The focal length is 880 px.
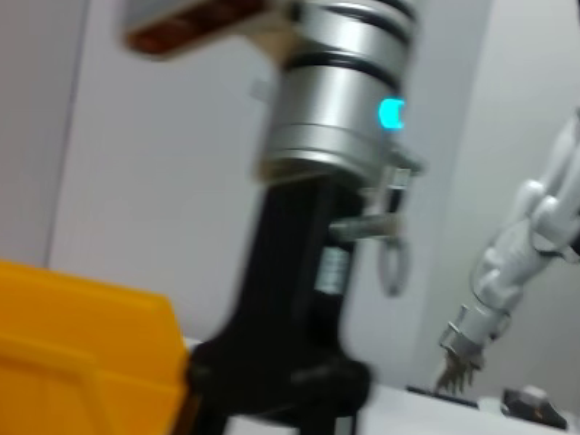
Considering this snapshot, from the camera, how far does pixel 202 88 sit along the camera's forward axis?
2.943ft

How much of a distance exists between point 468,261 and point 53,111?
1890 millimetres

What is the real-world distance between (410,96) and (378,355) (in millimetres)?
266

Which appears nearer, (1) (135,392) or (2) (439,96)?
(1) (135,392)

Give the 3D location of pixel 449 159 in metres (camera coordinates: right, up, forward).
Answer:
(0.159, 0.058, 0.880)

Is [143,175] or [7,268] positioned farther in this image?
[143,175]

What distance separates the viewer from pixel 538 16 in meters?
2.478

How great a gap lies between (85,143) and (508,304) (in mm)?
1274

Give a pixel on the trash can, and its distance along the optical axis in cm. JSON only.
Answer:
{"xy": [16, 358], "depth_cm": 47.8}

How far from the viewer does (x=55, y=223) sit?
935 mm

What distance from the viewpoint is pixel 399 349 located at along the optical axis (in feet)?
2.994

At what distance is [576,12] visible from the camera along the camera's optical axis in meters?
2.468

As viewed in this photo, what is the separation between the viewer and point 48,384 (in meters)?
0.480

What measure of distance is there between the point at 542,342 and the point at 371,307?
182.3 cm

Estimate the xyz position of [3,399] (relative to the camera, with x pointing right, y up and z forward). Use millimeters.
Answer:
(-156, -99, 487)

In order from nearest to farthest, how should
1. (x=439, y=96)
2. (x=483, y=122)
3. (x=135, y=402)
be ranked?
(x=135, y=402) → (x=439, y=96) → (x=483, y=122)

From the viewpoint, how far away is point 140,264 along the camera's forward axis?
931mm

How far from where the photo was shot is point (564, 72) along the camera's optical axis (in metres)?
2.489
